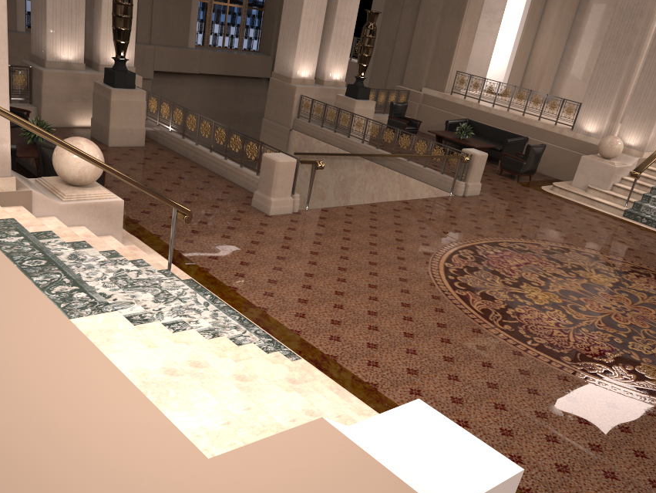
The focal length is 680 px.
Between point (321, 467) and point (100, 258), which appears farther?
point (100, 258)

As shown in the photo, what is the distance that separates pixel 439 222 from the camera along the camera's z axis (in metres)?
11.4

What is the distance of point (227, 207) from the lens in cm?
1003

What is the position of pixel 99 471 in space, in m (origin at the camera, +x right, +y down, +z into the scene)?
(-1.04, 1.01, 2.95)

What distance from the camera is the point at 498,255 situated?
10.3 meters

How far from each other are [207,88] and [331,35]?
7.60m

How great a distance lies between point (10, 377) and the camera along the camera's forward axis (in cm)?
350

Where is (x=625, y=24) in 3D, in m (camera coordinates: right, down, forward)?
(6.35, -4.69, 15.53)

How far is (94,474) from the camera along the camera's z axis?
2928 mm

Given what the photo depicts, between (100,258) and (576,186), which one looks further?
(576,186)

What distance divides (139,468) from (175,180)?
27.1 ft

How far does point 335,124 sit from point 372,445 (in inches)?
489

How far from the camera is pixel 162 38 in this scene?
21135mm

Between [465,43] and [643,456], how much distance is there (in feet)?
49.7

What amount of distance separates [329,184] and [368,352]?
946 cm

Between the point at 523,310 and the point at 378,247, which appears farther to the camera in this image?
the point at 378,247

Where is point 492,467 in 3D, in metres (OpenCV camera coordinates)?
(0.95, 1.27, 3.82)

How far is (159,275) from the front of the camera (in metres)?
6.32

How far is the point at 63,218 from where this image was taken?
6.61 metres

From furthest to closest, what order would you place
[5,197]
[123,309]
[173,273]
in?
[173,273] → [5,197] → [123,309]

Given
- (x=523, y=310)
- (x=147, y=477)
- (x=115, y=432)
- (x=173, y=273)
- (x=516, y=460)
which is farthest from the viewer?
(x=523, y=310)

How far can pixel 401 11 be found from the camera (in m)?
20.1

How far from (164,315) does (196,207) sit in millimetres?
4925
